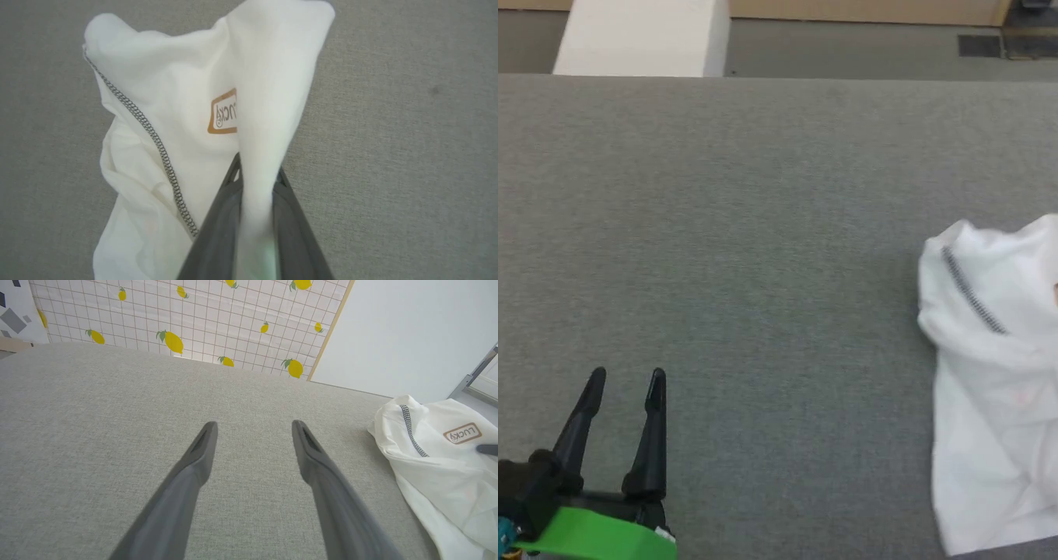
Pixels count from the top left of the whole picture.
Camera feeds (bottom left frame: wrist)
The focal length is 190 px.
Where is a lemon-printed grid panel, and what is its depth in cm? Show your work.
Position in the image: (194, 315)
Endpoints: (47, 329), (330, 329)
Apparent span = 330 - 47 = 283 px
Physical span ≈ 127.7 cm
Depth = focal length · physical span / apparent span = 190 · 127.7 / 283 = 85.7 cm
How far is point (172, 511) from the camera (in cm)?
6.4
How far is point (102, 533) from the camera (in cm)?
14.0
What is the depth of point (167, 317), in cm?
79.8
